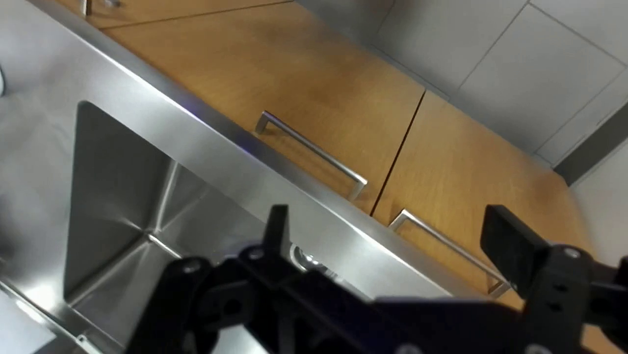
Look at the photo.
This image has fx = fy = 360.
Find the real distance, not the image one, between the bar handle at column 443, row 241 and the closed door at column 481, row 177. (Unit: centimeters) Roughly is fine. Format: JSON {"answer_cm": 33}
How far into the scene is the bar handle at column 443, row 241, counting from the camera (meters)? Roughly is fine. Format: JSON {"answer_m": 0.48}
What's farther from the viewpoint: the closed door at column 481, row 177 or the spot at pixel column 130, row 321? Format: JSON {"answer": "spot at pixel column 130, row 321"}
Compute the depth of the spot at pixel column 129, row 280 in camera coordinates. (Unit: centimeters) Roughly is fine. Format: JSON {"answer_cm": 93}
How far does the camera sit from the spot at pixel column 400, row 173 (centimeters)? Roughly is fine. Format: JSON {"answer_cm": 60}
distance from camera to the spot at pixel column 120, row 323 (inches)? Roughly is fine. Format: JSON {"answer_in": 34}
